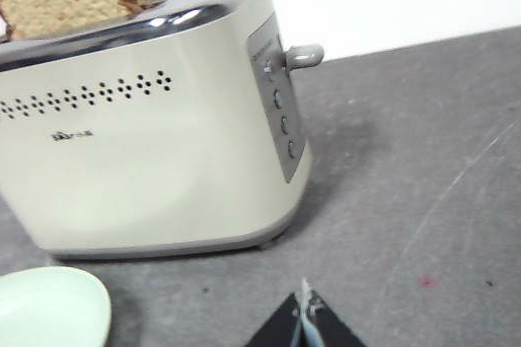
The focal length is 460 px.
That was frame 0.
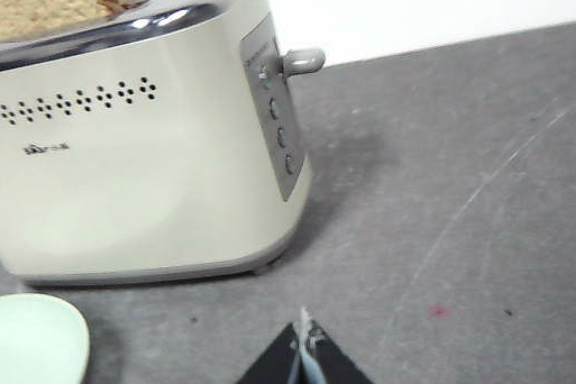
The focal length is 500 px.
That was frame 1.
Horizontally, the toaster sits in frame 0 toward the left.
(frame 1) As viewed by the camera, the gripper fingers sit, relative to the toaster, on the right.
